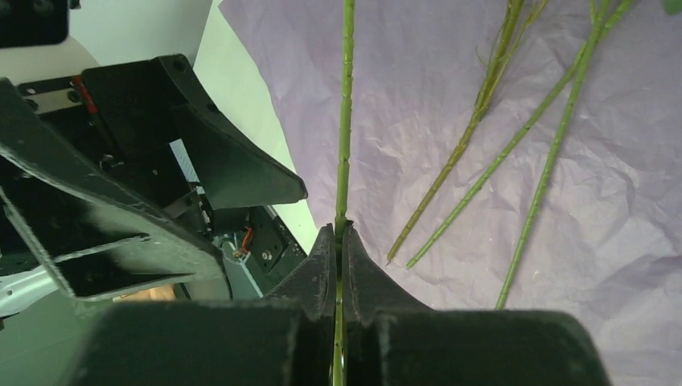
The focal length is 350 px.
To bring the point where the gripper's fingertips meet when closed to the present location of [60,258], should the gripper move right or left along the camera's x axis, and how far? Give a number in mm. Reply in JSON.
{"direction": "left", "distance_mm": 122}

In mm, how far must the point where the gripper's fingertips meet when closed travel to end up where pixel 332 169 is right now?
225

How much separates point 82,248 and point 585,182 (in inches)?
11.86

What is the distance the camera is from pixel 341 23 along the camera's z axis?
350 millimetres

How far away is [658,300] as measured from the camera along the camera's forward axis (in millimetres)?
215

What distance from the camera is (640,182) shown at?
21.9 centimetres

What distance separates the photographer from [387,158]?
1.118ft

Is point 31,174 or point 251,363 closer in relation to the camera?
point 251,363

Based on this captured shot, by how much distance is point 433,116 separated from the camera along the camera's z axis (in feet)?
1.01

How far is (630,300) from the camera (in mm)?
228

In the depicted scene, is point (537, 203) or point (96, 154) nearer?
point (96, 154)

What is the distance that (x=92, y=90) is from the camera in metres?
0.18

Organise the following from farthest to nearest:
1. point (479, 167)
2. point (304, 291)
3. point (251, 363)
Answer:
point (479, 167), point (304, 291), point (251, 363)

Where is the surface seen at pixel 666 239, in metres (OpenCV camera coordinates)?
(0.199, 0.028, 0.212)

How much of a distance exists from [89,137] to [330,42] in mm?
249

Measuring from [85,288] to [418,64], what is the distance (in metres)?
0.29

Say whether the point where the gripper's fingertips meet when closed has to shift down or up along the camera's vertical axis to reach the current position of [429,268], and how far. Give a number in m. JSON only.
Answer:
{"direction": "down", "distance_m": 0.055}

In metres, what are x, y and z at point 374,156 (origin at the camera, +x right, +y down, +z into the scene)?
(0.030, -0.037, 0.347)

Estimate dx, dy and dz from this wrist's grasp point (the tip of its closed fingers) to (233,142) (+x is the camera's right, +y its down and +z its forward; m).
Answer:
(-0.063, -0.047, 0.053)

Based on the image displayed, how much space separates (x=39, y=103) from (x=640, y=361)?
374 millimetres

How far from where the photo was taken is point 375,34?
0.33 m

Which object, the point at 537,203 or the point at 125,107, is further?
the point at 537,203

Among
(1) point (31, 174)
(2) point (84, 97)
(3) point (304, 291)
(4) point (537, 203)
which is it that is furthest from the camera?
(4) point (537, 203)

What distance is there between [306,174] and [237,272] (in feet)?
0.83

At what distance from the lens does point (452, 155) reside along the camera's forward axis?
302 mm

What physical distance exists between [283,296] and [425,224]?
0.891ft

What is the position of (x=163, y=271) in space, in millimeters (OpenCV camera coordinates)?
(-80, 35, 154)
